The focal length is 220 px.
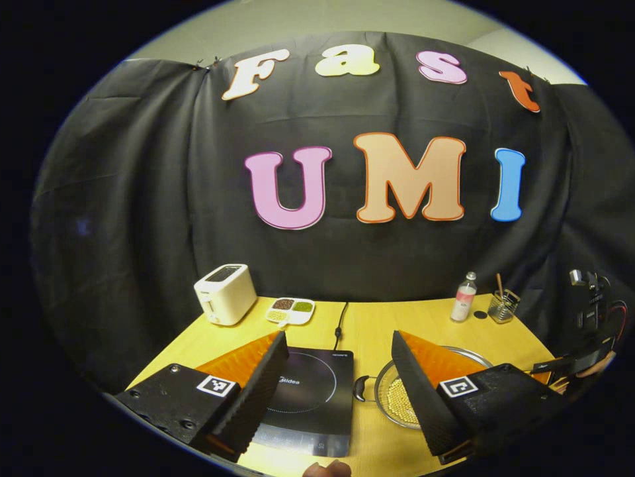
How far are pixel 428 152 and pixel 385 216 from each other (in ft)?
0.883

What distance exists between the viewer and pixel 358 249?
2.199ft

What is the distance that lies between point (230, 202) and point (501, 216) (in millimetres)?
988

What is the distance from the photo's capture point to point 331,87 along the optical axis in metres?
0.542

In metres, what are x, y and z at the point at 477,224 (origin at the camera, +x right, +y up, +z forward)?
(0.545, 0.056, 0.575)

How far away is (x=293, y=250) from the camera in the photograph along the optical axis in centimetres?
71.9

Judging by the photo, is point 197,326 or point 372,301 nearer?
point 197,326

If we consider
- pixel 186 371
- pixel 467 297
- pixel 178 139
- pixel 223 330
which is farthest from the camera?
pixel 178 139

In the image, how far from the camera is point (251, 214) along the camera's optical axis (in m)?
0.722

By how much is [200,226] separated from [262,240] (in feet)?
0.949

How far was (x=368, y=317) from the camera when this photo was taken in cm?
64.0

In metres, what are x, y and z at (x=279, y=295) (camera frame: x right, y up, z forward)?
(-0.150, -0.246, 0.783)

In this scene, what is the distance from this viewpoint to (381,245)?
65.2 centimetres

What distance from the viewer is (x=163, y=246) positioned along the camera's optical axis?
648mm

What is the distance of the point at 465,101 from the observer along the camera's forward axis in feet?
1.430

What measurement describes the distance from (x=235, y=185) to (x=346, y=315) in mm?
645

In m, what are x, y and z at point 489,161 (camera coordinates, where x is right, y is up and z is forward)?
(0.568, 0.304, 0.492)

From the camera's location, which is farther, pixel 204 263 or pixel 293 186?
pixel 204 263

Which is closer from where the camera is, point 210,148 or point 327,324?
point 327,324

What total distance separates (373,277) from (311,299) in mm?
249

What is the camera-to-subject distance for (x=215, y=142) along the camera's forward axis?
0.688 metres

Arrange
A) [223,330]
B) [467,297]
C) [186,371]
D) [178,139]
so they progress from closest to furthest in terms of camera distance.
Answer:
[186,371]
[467,297]
[223,330]
[178,139]

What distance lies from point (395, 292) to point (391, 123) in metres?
0.647
